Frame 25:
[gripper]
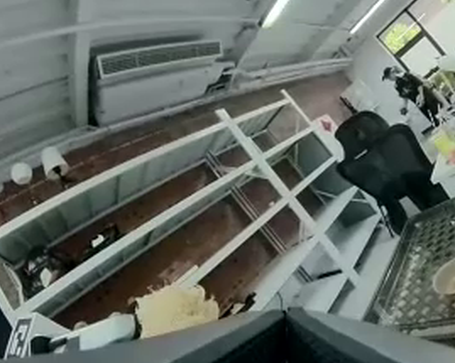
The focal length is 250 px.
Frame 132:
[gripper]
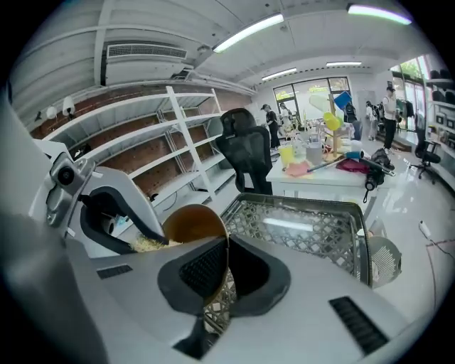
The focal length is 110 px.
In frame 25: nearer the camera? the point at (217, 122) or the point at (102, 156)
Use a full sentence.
When the point at (217, 122) and the point at (102, 156) are compared by distance to the camera, the closer is the point at (102, 156).

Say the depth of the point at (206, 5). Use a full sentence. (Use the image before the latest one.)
The camera sees the point at (206, 5) at a depth of 7 feet.

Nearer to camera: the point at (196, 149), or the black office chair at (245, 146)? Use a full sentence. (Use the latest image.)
When the point at (196, 149) and the black office chair at (245, 146) are compared by distance to the camera, the closer is the black office chair at (245, 146).

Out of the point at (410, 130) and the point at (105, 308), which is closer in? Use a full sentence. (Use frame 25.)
Looking at the point at (410, 130) and the point at (105, 308), the camera sits closer to the point at (410, 130).

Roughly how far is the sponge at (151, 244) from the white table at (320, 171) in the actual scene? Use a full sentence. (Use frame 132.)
The sponge at (151, 244) and the white table at (320, 171) are 2 feet apart.

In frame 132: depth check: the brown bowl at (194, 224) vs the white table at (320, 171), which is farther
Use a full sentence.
Depth comparison of the brown bowl at (194, 224) and the white table at (320, 171): the farther is the white table.

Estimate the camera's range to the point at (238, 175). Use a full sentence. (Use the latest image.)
Measured from the camera, the point at (238, 175) is 3 feet away.

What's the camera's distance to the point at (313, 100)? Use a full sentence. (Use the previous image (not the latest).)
The point at (313, 100) lies at roughly 13 feet from the camera.

